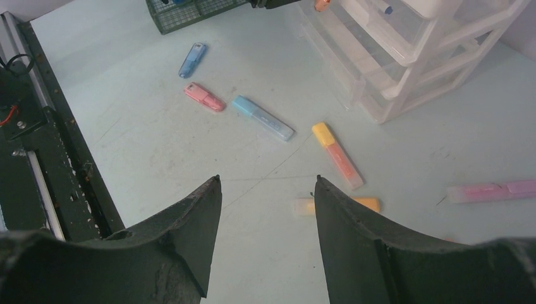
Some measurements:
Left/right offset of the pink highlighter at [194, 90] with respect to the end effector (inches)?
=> Just about 5.3 inches to the left.
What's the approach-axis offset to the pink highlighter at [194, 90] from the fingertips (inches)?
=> Around 12.3 inches forward.
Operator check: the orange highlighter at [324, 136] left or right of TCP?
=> It's right for the orange highlighter at [324, 136].
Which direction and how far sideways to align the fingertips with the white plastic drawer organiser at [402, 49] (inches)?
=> Approximately 6.3 inches to the right.
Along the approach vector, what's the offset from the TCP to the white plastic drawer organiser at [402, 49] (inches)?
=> 8.5 inches forward.
